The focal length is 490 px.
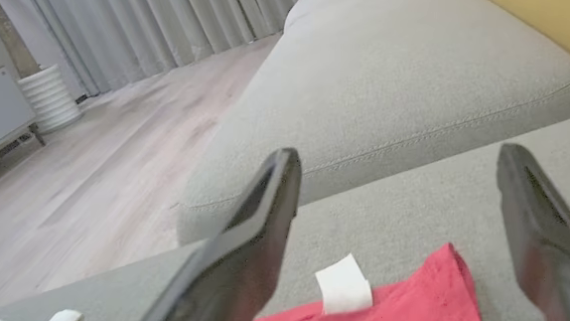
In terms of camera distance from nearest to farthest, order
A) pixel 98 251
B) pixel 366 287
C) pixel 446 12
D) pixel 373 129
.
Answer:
1. pixel 366 287
2. pixel 373 129
3. pixel 446 12
4. pixel 98 251

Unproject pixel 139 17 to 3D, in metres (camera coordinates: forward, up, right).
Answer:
(3.785, 1.050, -1.039)

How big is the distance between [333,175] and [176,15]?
346.3cm

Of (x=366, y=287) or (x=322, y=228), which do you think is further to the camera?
(x=322, y=228)

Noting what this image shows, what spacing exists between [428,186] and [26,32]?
3.929 m

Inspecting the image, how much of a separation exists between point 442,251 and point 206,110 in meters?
2.196

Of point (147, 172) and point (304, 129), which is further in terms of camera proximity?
point (147, 172)

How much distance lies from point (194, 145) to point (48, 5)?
2.513 meters

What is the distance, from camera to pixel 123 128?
2.737 meters

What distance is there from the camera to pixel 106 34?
12.715 feet

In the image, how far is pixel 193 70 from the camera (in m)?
3.541

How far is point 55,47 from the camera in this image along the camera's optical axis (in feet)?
12.907

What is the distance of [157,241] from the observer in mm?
1377

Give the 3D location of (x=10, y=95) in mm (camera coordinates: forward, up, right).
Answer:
(2916, 354, -1432)

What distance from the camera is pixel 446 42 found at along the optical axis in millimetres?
694

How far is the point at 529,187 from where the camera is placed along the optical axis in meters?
0.083

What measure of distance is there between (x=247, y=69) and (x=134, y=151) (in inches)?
34.68

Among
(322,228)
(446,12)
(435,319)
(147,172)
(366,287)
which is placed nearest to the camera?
(435,319)

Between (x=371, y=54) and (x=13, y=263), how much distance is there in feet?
4.472

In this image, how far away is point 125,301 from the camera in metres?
0.400

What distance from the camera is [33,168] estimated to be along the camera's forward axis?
2684 millimetres

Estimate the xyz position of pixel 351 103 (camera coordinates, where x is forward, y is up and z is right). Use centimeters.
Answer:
(63.2, 7.4, 8.5)
